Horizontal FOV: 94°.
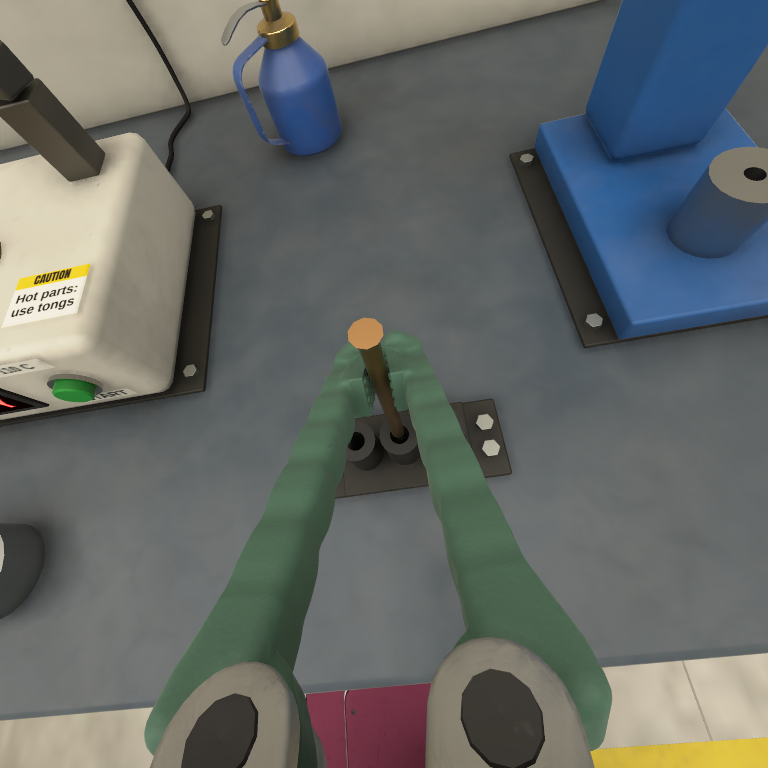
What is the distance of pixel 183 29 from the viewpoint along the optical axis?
44.6cm

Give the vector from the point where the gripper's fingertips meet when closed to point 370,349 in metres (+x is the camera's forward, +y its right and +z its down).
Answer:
(-0.056, -0.003, 0.000)

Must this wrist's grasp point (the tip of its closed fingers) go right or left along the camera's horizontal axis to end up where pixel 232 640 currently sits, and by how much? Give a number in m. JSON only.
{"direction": "left", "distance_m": 0.023}

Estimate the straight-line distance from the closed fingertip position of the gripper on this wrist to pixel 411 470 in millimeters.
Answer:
122

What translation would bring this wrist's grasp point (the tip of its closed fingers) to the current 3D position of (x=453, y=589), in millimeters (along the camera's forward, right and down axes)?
(66, 48, 150)

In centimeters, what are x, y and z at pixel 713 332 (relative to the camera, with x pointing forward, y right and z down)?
(28.0, 26.0, -4.1)

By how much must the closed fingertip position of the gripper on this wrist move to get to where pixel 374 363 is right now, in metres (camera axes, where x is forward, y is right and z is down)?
(-0.045, -0.002, 0.004)

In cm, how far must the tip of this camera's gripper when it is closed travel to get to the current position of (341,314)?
17.8

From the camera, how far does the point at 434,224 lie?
0.364 metres

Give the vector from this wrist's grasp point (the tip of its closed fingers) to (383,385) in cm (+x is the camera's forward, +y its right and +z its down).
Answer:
(-2.5, 0.1, 1.2)

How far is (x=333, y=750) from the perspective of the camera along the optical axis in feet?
2.397

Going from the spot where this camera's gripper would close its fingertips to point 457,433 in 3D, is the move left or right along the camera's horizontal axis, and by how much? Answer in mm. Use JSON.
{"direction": "right", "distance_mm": 22}

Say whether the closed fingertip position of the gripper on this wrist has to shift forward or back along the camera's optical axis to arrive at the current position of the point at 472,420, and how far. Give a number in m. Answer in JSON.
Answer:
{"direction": "forward", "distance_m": 0.103}

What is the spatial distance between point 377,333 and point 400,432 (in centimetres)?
11.5

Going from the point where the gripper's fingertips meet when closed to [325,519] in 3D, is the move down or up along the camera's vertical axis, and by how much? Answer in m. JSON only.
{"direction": "down", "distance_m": 0.046}

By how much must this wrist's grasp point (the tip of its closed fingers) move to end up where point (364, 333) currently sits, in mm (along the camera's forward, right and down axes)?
(-57, -5, -5)

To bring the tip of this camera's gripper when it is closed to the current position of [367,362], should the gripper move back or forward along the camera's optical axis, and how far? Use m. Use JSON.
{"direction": "back", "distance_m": 0.045}

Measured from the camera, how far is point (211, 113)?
1.649 ft
